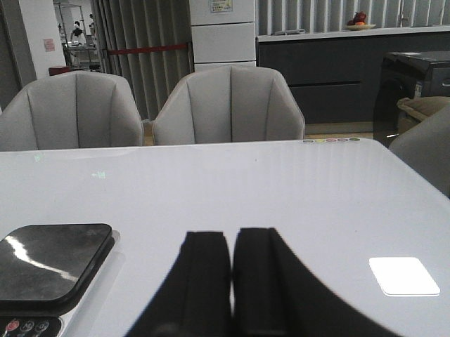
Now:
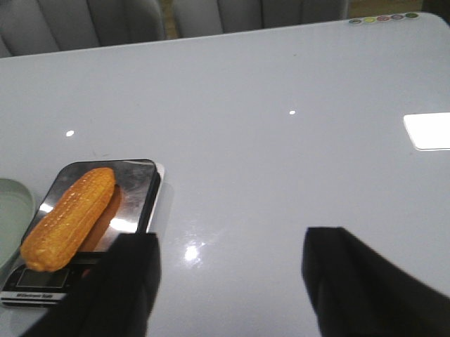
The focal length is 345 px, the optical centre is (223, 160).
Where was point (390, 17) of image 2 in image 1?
[337, 140]
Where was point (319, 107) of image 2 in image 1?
[275, 197]
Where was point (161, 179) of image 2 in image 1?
[115, 242]
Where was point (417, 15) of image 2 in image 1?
[359, 140]
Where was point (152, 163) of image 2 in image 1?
[109, 227]
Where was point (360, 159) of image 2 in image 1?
[311, 236]
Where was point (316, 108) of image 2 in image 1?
[273, 197]
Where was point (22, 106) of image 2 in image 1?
out of view
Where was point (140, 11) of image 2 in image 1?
[123, 127]
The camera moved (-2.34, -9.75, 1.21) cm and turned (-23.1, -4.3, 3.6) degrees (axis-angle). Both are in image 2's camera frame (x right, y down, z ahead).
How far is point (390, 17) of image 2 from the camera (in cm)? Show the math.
In image 1: (337, 140)
Lens distortion: small
With the camera's turn undone = (337, 140) rotated by (23.1, 4.3, -3.6) degrees = (376, -24)
Parallax in y = -24 - 17 = -41 px
Pixels from centre = -24 - 160 = -184 px
Depth = (focal length · move down - pixels from centre · move ahead) / parallax = (345 · (-9.75) - (-184) · 1.21) / (-41) = (-3363.75 - (-222.64)) / (-41) = -3141.11 / (-41) = 76.6 cm
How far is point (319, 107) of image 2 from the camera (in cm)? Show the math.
In image 1: (275, 197)
Lens distortion: small
With the camera's turn undone = (275, 197) rotated by (23.1, 4.3, -3.6) degrees = (303, 50)
Parallax in y = 50 - 107 = -57 px
Pixels from centre = 50 - 160 = -110 px
Depth = (focal length · move down - pixels from centre · move ahead) / parallax = (345 · (-9.75) - (-110) · 1.21) / (-57) = (-3363.75 - (-133.1)) / (-57) = -3230.65 / (-57) = 56.7 cm
